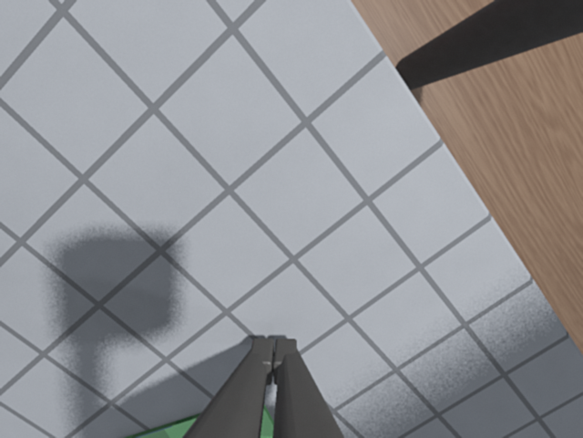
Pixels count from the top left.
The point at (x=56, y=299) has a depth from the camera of 0.130 metres.
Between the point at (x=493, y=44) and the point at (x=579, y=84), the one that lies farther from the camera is the point at (x=579, y=84).
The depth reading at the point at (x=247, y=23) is 0.101 metres.
